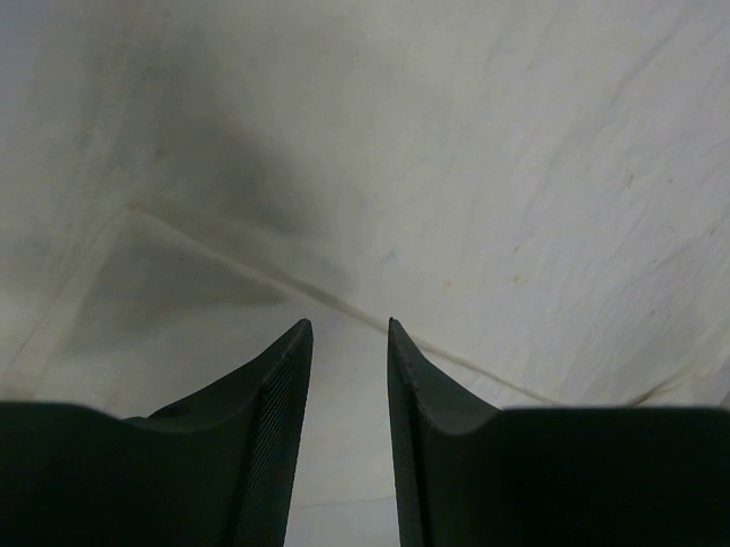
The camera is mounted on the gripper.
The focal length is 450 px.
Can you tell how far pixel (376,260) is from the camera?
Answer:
about 7.2 in
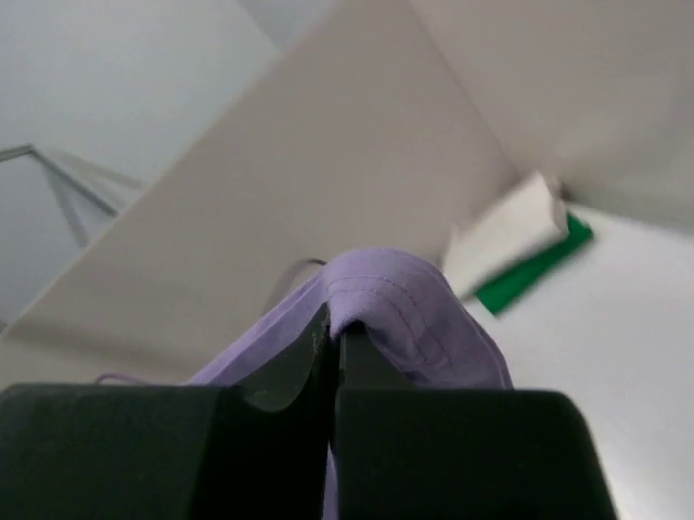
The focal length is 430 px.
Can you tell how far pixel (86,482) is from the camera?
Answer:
about 1.2 in
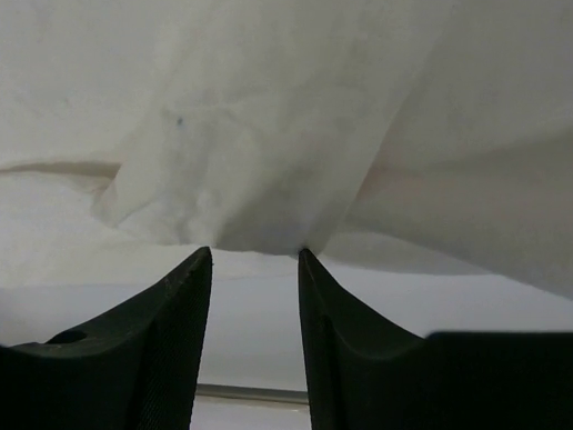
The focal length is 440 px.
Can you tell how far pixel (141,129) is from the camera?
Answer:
about 6.4 in
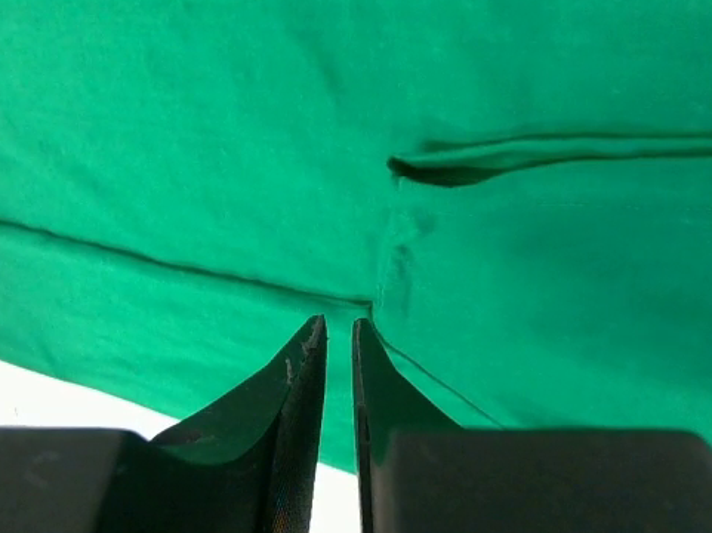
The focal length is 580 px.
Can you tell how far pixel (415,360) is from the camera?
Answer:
about 9.4 in
